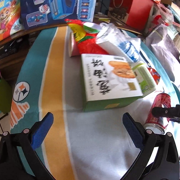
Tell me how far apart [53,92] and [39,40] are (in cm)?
26.6

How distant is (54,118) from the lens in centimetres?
14.3

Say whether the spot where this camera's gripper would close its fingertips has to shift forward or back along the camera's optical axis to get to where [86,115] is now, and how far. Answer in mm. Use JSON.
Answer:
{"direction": "forward", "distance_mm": 24}

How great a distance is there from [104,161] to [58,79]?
19.8 centimetres

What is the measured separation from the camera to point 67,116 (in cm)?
14.9

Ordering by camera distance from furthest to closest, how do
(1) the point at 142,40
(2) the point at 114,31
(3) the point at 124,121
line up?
(1) the point at 142,40
(2) the point at 114,31
(3) the point at 124,121

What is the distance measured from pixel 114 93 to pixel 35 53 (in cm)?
27.9

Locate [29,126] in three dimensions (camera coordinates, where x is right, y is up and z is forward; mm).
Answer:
(-118, -73, 123)

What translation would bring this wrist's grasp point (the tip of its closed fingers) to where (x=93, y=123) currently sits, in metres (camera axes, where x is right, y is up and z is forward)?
(0.012, -0.027, 0.019)

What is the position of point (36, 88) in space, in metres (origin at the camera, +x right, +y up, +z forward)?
(-0.121, 0.003, 0.166)

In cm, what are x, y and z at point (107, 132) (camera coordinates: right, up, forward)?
(3.3, -7.9, 14.3)

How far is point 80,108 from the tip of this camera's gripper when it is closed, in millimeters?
33

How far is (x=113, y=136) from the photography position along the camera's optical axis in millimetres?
140

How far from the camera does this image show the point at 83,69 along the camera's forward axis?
12.9 centimetres

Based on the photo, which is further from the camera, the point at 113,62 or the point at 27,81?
the point at 27,81

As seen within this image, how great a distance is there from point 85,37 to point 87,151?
9.57 inches

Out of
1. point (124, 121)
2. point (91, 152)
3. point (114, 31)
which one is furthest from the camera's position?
point (114, 31)

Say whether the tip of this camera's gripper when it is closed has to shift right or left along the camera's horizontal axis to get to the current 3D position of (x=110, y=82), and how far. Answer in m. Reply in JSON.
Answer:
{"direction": "right", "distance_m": 0.034}

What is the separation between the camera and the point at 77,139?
131 mm

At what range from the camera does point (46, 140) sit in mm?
119

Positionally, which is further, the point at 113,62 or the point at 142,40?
the point at 142,40

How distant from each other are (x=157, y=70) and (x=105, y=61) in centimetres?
28.6

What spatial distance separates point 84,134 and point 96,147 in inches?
1.34

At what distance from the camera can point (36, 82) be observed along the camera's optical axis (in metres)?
0.173

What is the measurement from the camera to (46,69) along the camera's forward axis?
0.195 meters

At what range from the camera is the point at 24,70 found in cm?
18.5

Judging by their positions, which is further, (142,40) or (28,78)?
(142,40)
